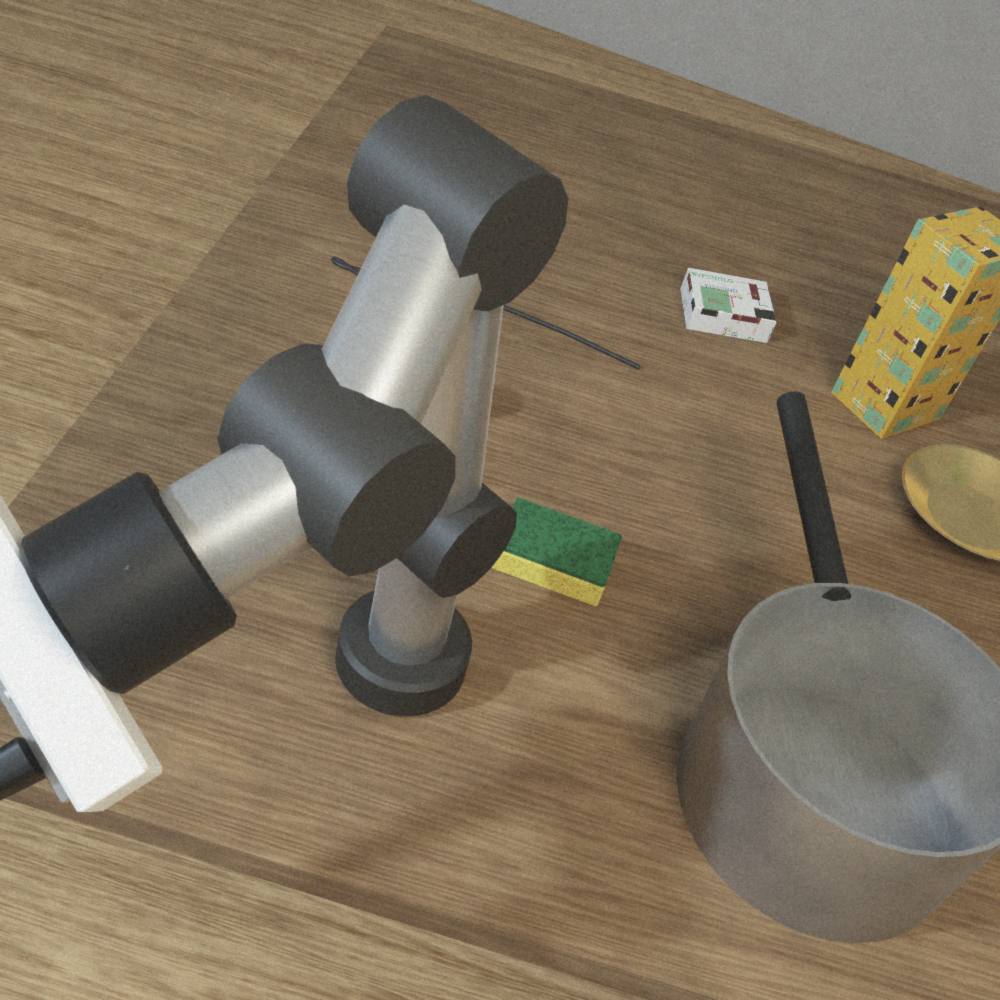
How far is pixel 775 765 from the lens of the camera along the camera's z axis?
818 millimetres

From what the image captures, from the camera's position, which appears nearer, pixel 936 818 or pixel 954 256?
pixel 936 818

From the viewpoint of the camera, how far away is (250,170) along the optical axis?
2899 millimetres

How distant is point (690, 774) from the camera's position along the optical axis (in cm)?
77.0

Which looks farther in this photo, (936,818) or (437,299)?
(936,818)

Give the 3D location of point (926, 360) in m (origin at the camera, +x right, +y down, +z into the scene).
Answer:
(0.377, -0.123, 1.049)

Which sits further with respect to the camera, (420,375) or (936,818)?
(936,818)

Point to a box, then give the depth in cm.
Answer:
(727, 305), 117.5 cm

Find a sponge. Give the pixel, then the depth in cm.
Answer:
(559, 552), 88.8 cm

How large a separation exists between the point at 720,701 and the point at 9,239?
225.4cm

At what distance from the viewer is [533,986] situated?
5.248ft

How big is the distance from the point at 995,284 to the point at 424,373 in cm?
70.2

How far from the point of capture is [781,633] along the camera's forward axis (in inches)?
32.22

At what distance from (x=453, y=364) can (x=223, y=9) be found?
10.856 ft

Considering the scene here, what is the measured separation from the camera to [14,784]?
1.480 ft

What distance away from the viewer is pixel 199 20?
3.409 meters

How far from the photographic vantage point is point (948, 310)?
101.5cm

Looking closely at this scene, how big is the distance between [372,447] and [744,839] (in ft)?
1.290

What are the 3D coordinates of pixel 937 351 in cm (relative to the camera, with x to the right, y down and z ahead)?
(38.7, -13.1, 104.8)
